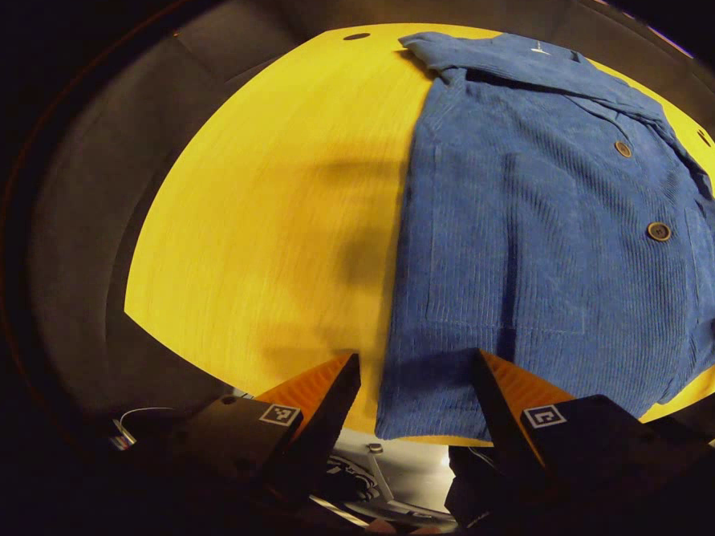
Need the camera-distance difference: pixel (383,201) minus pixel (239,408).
92 mm
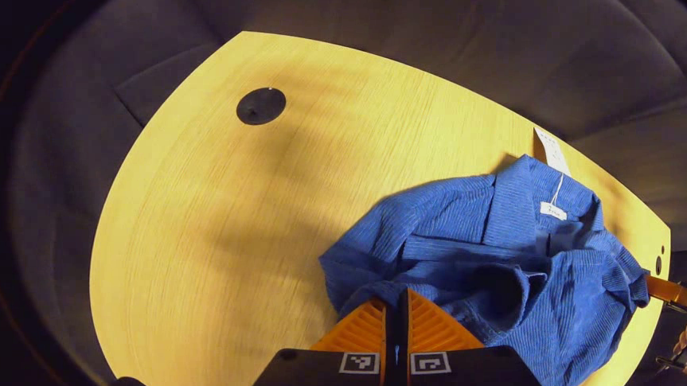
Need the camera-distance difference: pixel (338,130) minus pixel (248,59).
-47 mm
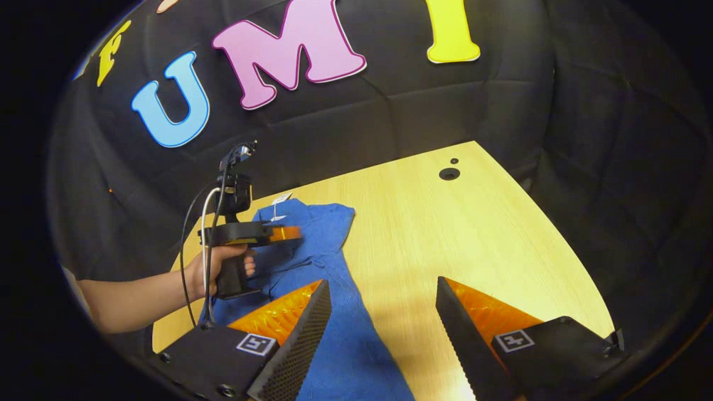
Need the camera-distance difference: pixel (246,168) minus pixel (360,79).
209 mm
